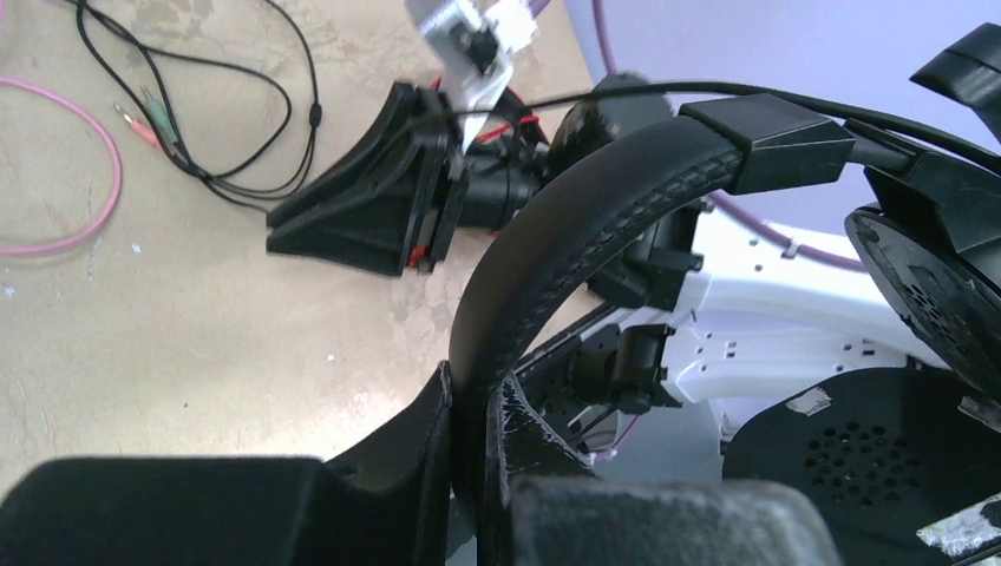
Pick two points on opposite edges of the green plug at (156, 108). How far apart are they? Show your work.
Physical size ~ 4.6 cm
Opposite edges: (145, 87), (174, 144)
Apparent size = sqrt((174 - 145)**2 + (144 - 87)**2) = 64 px
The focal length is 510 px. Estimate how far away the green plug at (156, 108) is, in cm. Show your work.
Depth = focal length * physical size / apparent size = 510 * 4.6 / 64 = 36.7 cm
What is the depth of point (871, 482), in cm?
16.1
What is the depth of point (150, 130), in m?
0.380
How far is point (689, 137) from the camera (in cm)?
9.8
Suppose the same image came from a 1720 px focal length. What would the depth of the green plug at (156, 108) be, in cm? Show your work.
Depth = focal length * physical size / apparent size = 1720 * 4.6 / 64 = 123.6 cm
